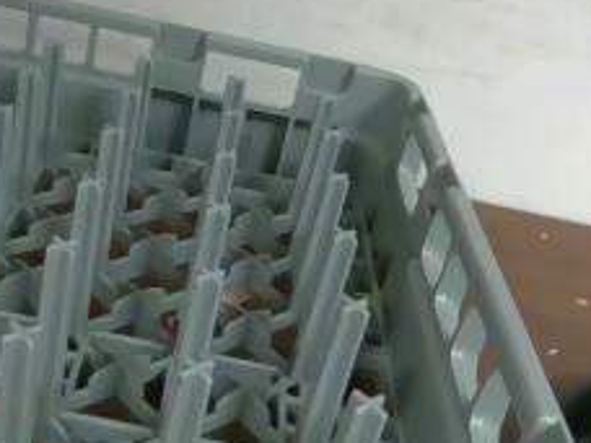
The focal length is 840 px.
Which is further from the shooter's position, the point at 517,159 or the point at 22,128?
the point at 517,159

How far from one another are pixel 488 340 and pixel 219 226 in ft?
0.48

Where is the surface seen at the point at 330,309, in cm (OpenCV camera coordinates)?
(1.4, 3.8, 37.0)

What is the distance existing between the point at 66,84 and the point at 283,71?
14.1cm

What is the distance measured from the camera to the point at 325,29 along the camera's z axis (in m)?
0.60

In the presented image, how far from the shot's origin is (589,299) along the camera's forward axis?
1.838ft

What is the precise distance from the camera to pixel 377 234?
1.656ft

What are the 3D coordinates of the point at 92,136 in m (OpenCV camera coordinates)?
(-0.133, -0.056, 0.538)

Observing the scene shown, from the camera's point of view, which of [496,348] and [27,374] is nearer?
[27,374]

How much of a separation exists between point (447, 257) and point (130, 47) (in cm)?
27.1

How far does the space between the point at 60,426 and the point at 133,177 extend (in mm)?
222

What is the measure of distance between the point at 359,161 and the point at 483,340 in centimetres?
25.1

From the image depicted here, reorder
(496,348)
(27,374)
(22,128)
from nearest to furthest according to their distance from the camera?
(27,374) → (496,348) → (22,128)

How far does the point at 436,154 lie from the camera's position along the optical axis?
43.1cm

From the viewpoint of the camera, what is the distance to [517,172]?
25.64 inches

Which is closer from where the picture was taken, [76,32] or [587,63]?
[76,32]

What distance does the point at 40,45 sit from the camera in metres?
0.53

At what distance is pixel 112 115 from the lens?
53.4 centimetres

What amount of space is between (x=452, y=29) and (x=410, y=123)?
13.9cm

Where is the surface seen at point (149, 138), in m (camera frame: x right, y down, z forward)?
(-0.098, -0.055, 0.552)

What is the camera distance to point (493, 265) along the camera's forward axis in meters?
0.34

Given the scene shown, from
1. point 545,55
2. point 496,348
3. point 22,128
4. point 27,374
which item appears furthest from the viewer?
point 545,55

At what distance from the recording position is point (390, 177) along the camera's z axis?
20.03 inches
